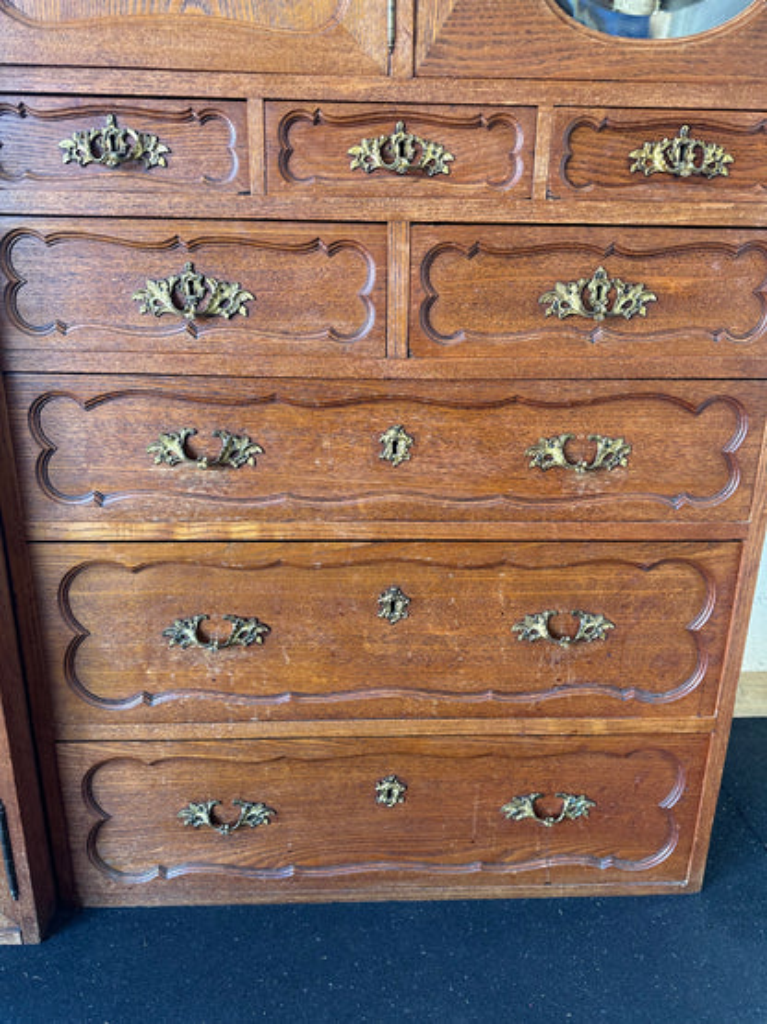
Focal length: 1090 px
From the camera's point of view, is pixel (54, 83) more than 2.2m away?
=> no
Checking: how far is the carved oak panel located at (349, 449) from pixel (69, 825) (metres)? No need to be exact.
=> It's about 0.51m.
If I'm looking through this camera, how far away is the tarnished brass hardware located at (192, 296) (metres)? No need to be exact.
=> Around 1.03m.
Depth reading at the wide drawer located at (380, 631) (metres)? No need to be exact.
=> About 1.13m.
